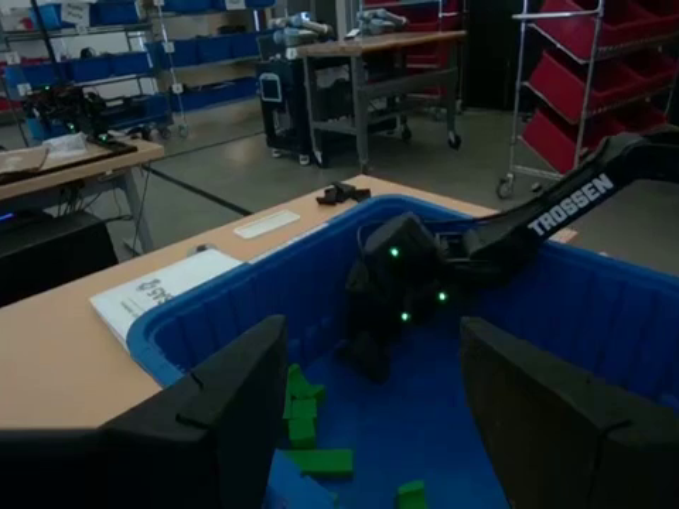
**Question:** Let me know the depth of the spot at (194, 294).
A. 0.87 m
B. 0.49 m
C. 0.27 m
D. 0.15 m
**Answer:** B

**Question:** What distance separates the spot at (194, 294) from the spot at (310, 31)?
A. 3.68 m
B. 6.56 m
**Answer:** A

**Question:** Distance of the spot at (283, 115) from the lens?
A. 2.24 m
B. 4.12 m
**Answer:** B

**Question:** Could you estimate how much farther the spot at (78, 101) is from the camera than the spot at (389, 215)?
A. 0.41 m
B. 0.81 m
C. 1.58 m
D. 3.10 m
**Answer:** C

**Question:** please estimate depth for the spot at (310, 31)
A. 3.67 m
B. 2.44 m
C. 1.62 m
**Answer:** A

